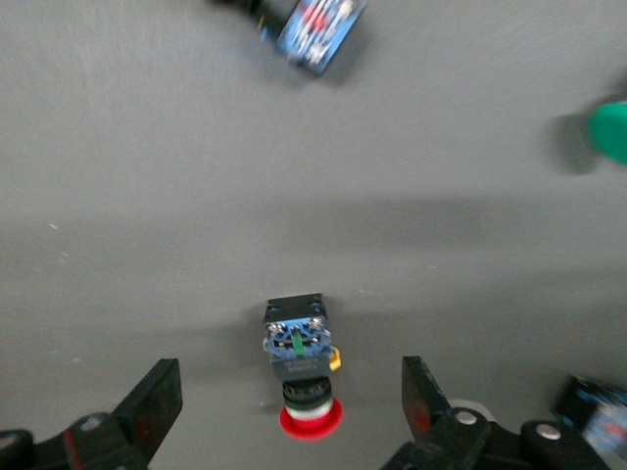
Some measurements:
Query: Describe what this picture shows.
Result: A black two-jawed gripper is over a grey surface with a red-capped push button between its jaws, other blue and black parts near the edges, and a green object at the right.
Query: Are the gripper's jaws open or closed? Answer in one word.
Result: Open
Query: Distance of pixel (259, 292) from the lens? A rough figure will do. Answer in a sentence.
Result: The distance between the lens and pixel (259, 292) is 23 centimetres.
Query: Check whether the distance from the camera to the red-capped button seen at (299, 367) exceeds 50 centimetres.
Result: No.
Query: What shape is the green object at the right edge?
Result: The part of it in view looks rounded.
